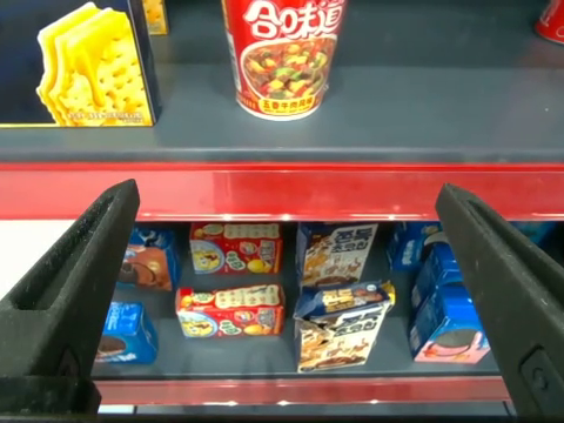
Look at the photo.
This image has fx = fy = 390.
the cracker box located at column 35, row 65 camera distance	0.232 meters
d(the cracker box located at column 35, row 65, pixel column 105, row 134)	0.058 meters
distance camera to the noodle cup located at column 284, row 53	0.248 meters
pixel column 15, row 88 depth value	0.242 meters
